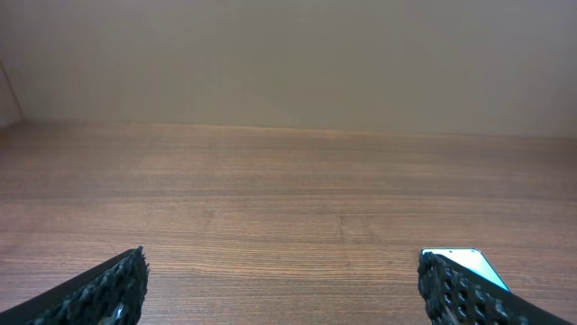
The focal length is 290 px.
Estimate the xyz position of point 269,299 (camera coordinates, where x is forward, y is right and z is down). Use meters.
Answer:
(0.276, -0.019, 0.128)

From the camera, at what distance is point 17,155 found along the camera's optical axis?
0.485 meters

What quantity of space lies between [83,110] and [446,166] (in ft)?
2.376

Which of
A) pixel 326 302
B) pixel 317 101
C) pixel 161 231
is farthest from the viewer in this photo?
pixel 317 101

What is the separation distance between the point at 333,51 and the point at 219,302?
1.524 feet

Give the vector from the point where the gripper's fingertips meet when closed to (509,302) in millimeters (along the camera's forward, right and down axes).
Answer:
(-32, 49, -3)

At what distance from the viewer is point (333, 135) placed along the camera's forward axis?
60.3 centimetres

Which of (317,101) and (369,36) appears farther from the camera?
(317,101)

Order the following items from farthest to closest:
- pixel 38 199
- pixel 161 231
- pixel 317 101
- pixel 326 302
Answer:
pixel 317 101
pixel 38 199
pixel 161 231
pixel 326 302

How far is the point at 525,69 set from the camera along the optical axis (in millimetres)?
570

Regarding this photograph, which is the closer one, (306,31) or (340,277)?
(340,277)

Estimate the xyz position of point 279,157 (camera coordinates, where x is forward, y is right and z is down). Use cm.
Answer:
(51.4, -1.7, -1.0)

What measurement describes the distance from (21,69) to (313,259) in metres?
0.663

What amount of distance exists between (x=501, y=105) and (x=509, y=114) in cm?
3.3

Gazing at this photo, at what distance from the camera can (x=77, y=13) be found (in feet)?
1.688

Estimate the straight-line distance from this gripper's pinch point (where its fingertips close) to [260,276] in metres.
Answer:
0.220

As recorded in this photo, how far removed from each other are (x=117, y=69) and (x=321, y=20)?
40.1 cm

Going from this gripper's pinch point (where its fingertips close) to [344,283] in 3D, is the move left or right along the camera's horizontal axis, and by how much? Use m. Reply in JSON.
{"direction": "right", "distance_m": 0.057}

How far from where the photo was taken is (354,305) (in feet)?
0.899

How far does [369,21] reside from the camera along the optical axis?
523 millimetres

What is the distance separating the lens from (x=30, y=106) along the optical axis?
601 millimetres

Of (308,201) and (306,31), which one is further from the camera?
(306,31)

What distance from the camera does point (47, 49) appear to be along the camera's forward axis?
1.784 ft

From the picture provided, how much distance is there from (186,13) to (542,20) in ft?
2.108

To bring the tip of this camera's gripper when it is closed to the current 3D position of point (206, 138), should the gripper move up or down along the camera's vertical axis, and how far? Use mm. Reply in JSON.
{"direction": "up", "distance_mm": 82}

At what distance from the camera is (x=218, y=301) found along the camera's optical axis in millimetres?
271

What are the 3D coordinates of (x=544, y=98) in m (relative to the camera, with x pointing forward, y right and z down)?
(0.603, 0.533, -0.135)
